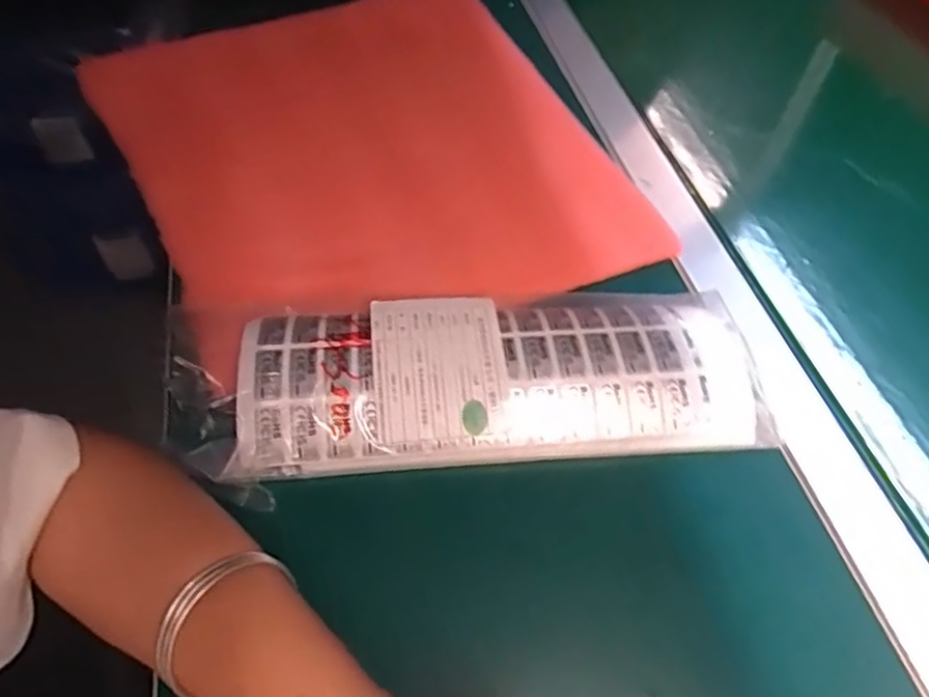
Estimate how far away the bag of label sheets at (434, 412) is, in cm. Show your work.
Endpoints: (168, 412), (759, 381)
Physical size ≈ 34.8 cm
Size in the image = √((759 − 168)² + (412 − 381)²) = 592 px
Focal length ≈ 660 px
Depth = focal length × physical size / size in the image = 660 × 34.8 / 592 = 38.8 cm
